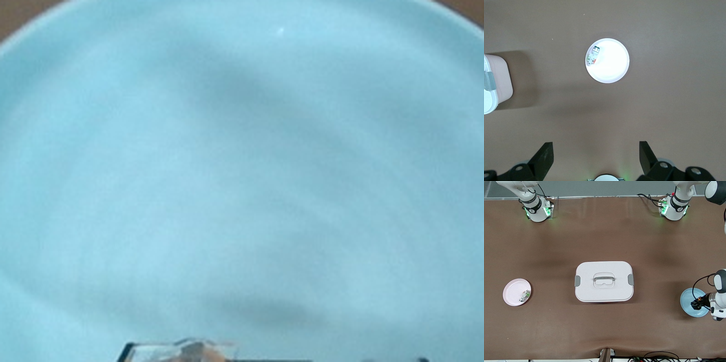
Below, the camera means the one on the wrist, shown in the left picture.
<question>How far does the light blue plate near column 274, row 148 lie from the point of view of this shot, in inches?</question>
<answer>Roughly 7.1 inches.</answer>
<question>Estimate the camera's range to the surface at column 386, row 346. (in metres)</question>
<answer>Roughly 0.192 metres.</answer>
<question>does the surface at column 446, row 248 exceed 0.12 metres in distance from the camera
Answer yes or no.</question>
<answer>Yes.</answer>
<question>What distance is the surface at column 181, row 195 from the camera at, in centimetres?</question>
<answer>Roughly 18.7 centimetres.</answer>
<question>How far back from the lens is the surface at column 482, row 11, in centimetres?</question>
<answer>Roughly 16.7 centimetres.</answer>
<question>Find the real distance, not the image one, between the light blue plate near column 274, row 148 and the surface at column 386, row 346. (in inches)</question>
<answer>Roughly 2.5 inches.</answer>
